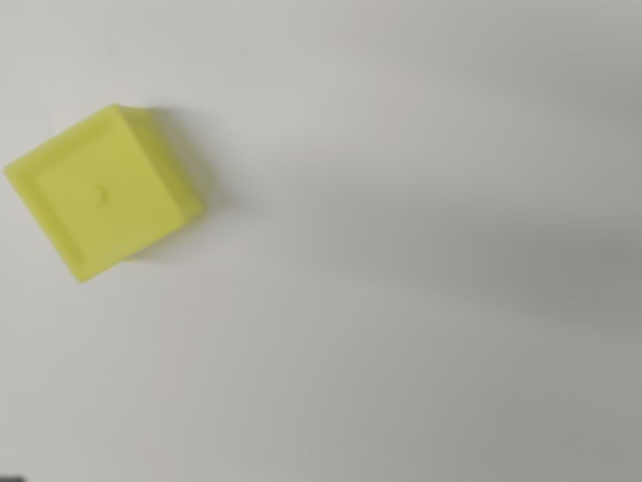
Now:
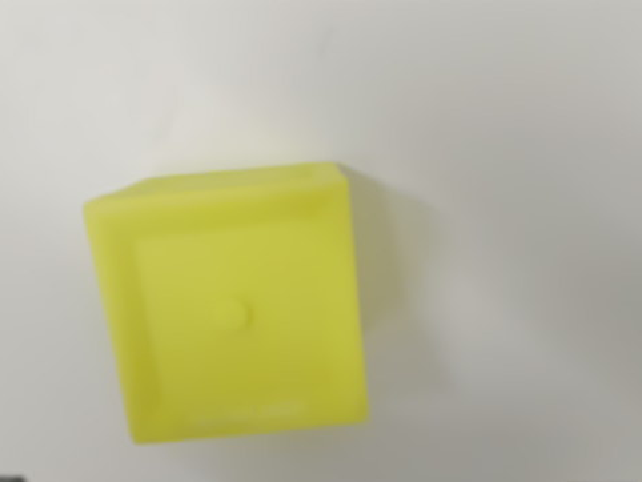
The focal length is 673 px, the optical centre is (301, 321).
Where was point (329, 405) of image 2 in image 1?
[164, 223]
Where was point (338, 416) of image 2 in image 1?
[171, 227]
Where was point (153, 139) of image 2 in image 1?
[48, 139]
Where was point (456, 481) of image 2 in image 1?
[303, 268]
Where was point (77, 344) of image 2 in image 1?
[58, 272]
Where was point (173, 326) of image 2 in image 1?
[72, 214]
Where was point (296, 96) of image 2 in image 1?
[111, 83]
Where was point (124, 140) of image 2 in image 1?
[34, 146]
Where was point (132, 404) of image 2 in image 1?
[70, 262]
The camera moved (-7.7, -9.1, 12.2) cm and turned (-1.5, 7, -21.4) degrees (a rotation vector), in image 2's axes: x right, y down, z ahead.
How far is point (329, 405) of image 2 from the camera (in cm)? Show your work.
Match in image 1: (164, 223)
Lens distortion: small
Corrected for the turn = (164, 223) rotated by (1.5, -7, 21.4) degrees = (128, 142)
Parallax in y = 142 - 405 = -263 px
Pixels from centre = 142 - 321 = -179 px
Depth = (focal length * move down - pixels from centre * move ahead) / parallax = (673 * (-9.1) - (-179) * 12.2) / (-263) = (-6124.3 - (-2183.8)) / (-263) = -3940.5 / (-263) = 15.0 cm
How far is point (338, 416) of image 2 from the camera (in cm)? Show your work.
Match in image 1: (171, 227)
Lens distortion: small
Corrected for the turn = (171, 227) rotated by (1.5, -7, 21.4) degrees = (133, 149)
Parallax in y = 149 - 416 = -267 px
Pixels from centre = 149 - 321 = -172 px
Depth = (focal length * move down - pixels from centre * move ahead) / parallax = (673 * (-9.1) - (-172) * 12.2) / (-267) = (-6124.3 - (-2098.4)) / (-267) = -4025.9 / (-267) = 15.1 cm
